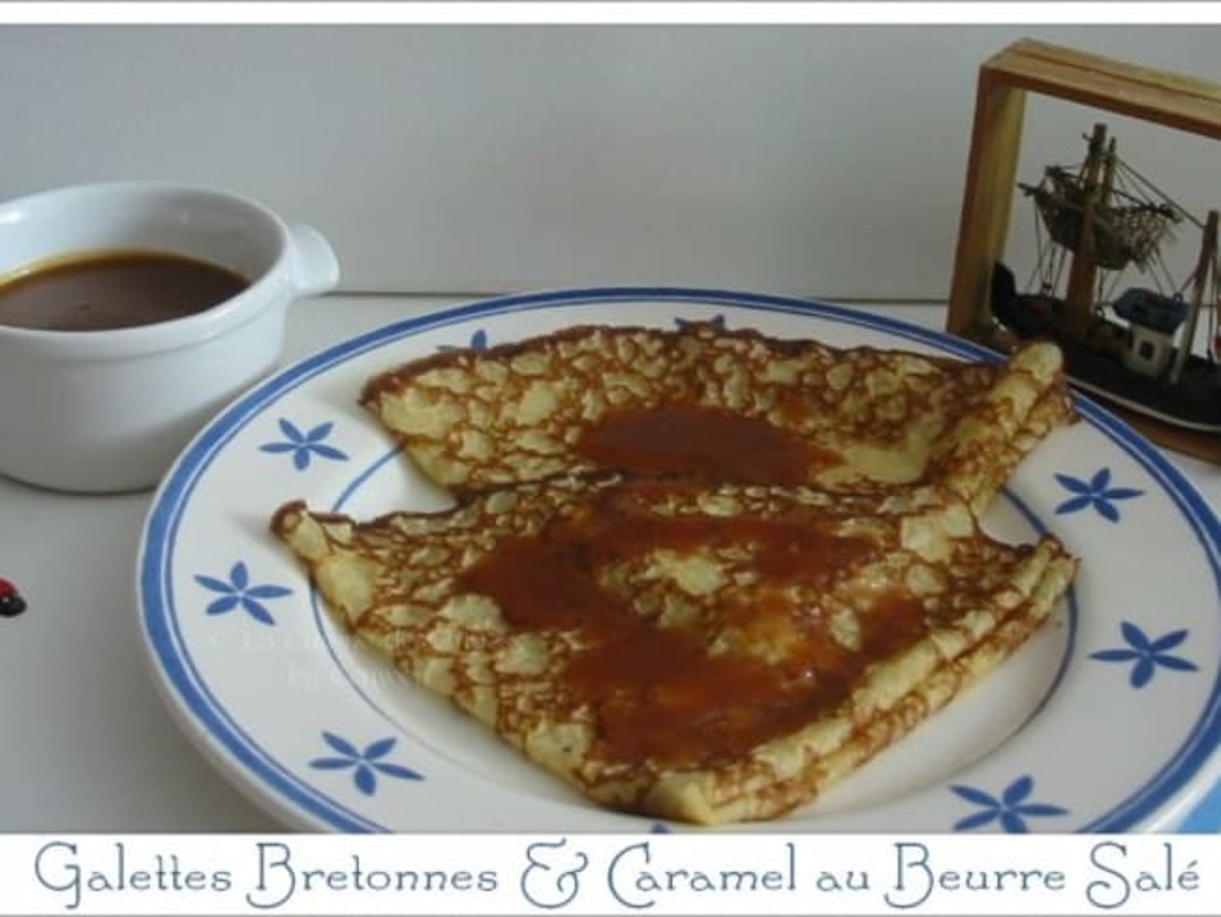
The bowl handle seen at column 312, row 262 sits 71cm from the camera.
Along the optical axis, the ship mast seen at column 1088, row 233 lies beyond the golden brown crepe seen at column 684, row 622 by 11cm.
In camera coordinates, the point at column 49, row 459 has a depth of 67cm.
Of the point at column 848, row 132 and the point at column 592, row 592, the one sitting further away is the point at column 848, row 132.
